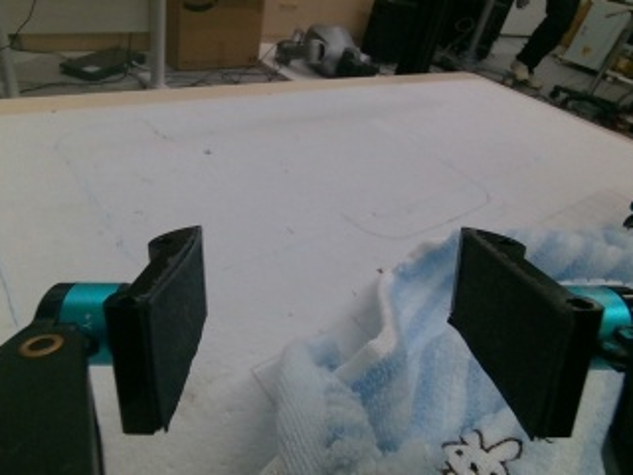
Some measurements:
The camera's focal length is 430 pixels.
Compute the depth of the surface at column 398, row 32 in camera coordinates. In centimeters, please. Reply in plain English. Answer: In camera coordinates, the surface at column 398, row 32 has a depth of 288.3 centimeters.
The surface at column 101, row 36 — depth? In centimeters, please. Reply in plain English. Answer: The surface at column 101, row 36 lies at roughly 207.3 centimeters from the camera.
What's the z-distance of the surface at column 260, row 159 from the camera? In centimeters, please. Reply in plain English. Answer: Measured from the camera, the surface at column 260, row 159 is 31.9 centimeters away.
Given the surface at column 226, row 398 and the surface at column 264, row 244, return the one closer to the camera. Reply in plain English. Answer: Measured from the camera, the closer of the surface at column 226, row 398 and the surface at column 264, row 244 is the surface at column 226, row 398.
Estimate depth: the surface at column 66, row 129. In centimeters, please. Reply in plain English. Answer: The estimated depth of the surface at column 66, row 129 from the camera is 29.6 centimeters.
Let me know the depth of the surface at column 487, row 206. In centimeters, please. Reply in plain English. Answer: The camera's distance to the surface at column 487, row 206 comes out to 33.6 centimeters.
